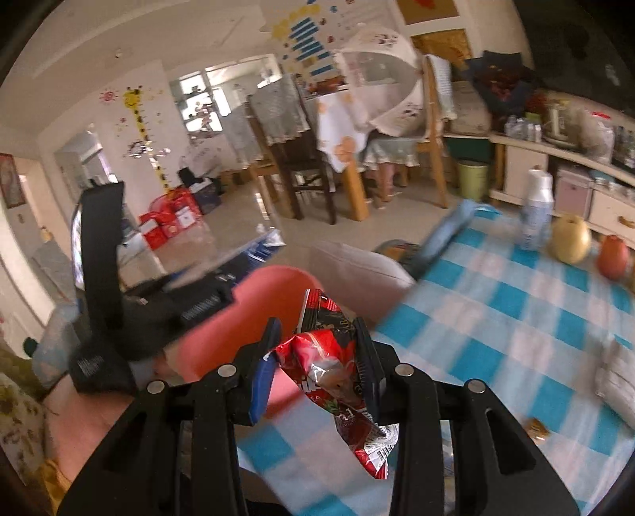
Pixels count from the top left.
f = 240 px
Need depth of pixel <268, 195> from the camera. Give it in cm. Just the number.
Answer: 220.8
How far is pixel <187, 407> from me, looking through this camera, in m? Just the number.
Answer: 0.060
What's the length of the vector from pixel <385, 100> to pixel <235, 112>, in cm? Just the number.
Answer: 97.2
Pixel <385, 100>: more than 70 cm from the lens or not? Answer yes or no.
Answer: yes
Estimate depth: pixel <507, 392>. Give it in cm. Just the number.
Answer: 17.3
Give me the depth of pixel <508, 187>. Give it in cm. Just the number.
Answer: 102.2
